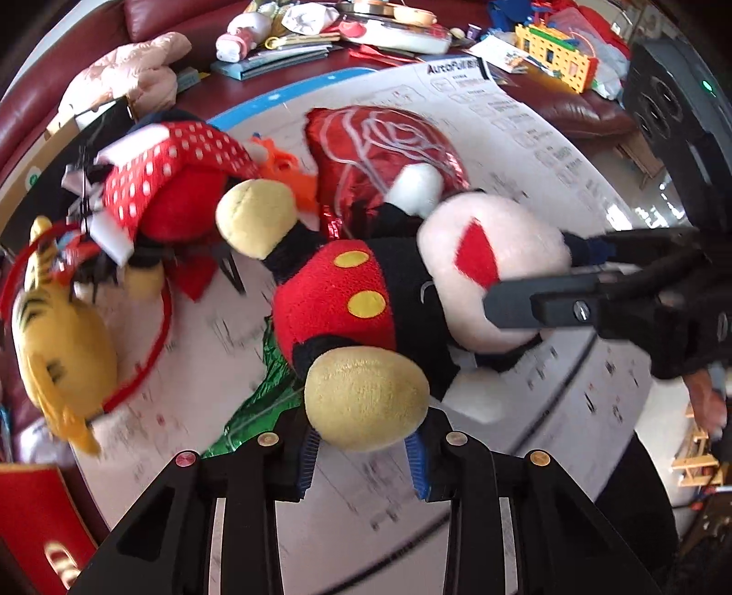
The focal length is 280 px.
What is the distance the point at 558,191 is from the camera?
0.249m

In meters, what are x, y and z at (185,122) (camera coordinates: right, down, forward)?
(-0.109, -0.115, 0.117)

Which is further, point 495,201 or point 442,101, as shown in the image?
point 442,101

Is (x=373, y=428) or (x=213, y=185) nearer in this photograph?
(x=373, y=428)

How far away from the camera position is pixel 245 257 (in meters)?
0.200

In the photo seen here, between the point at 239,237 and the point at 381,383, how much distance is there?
0.086m

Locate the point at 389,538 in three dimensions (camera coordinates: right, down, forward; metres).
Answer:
(0.016, 0.144, 0.136)

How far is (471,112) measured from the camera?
0.956 feet

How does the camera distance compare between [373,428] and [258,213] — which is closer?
[373,428]

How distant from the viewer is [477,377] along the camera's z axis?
0.395 ft

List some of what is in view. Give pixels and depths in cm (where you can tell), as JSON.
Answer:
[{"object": "yellow toy building", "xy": [556, 55]}, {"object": "white instruction sheet", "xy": [526, 151], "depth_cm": 27.0}, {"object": "pink jacket", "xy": [137, 73]}, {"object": "Mickey Mouse plush", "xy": [362, 293], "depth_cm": 11.2}, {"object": "yellow tiger plush", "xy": [60, 339]}, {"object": "Minnie plush", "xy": [174, 183], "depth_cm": 10.8}]

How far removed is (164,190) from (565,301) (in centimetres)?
17.5

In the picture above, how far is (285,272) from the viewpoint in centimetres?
12.7

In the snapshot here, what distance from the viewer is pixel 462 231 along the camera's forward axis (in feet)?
0.332

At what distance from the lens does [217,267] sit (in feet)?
0.637

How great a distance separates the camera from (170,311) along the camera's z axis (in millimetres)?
170

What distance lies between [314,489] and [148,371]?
0.429 feet

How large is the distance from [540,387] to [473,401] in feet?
0.321
